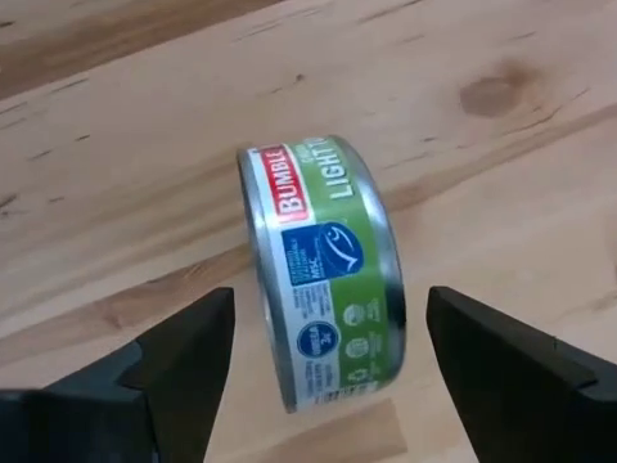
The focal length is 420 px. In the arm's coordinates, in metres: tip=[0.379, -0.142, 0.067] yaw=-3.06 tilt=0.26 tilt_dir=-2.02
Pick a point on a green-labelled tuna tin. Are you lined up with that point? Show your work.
Green-labelled tuna tin: at (323, 242)
Spot straight below the gripper: (336, 307)
Offset right in the image ≈ -0.005 m
Offset up in the image ≈ 0.017 m
Image right, in the arm's axes = (cos(yaw), sin(yaw)) = (cos(-3.06), sin(-3.06)) = (-0.997, -0.082)
Image up, in the arm's axes = (-sin(yaw), cos(yaw)) = (0.082, -0.997)
Move = offset right × image right + offset up × image up = -0.005 × (-0.997, -0.082) + 0.017 × (0.082, -0.997) = (0.006, -0.017) m
Goal = tip + move = (0.379, -0.142) + (0.006, -0.017) = (0.385, -0.159) m
Distance to move = √(0.006² + (-0.017)²) = 0.018 m
Lined up (within 0.02 m)? 0.018 < 0.02, so yes
